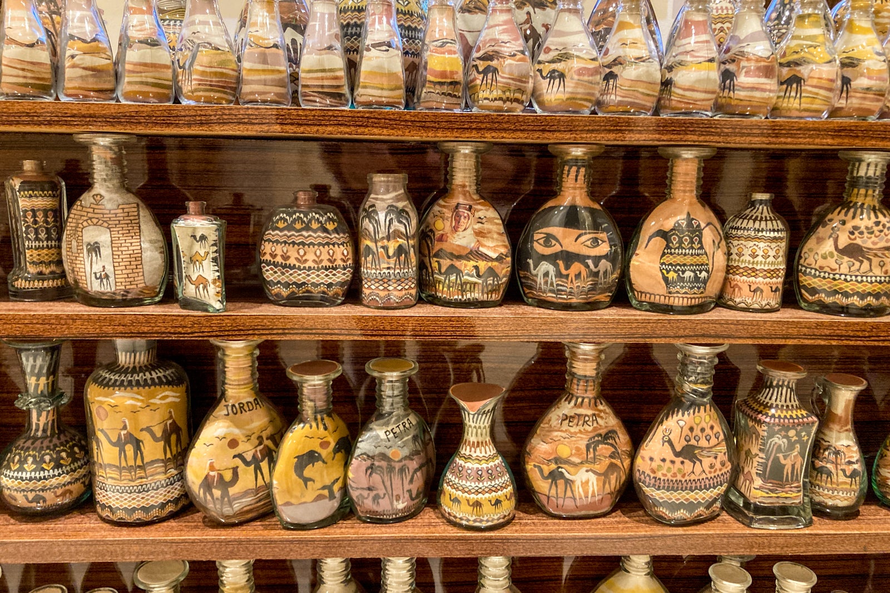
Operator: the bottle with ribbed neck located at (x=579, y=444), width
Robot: 3.9 in
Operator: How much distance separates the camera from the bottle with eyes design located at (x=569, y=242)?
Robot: 28.4 in
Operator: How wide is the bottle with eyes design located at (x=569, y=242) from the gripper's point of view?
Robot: 3.7 in
